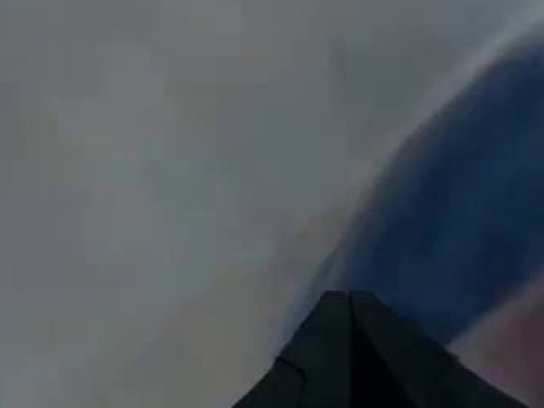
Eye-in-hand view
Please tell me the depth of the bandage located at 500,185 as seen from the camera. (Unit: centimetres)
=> 18.2 centimetres
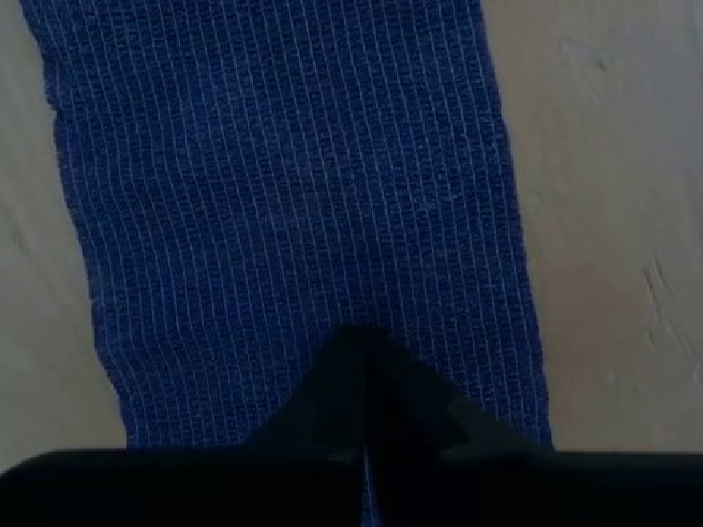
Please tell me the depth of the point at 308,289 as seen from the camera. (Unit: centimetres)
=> 10.6 centimetres
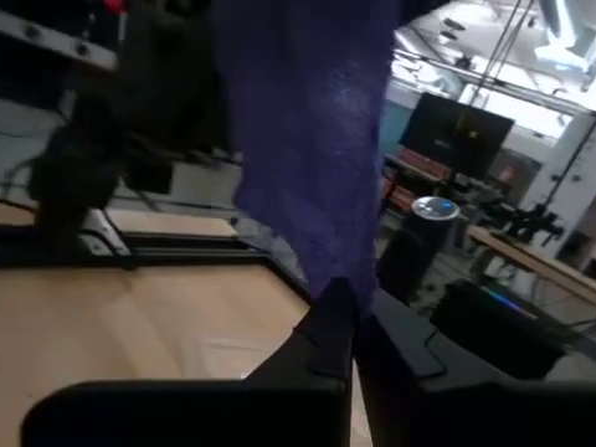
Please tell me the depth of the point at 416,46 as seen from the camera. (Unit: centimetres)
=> 470.0 centimetres
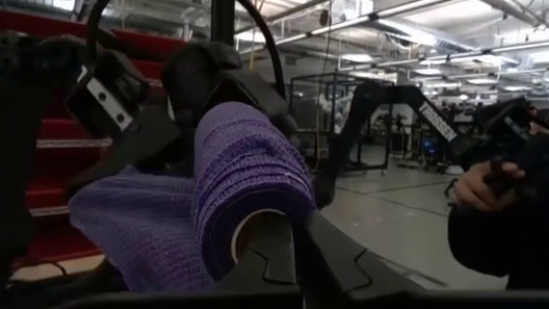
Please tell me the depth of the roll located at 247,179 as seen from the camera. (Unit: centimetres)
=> 10.2 centimetres
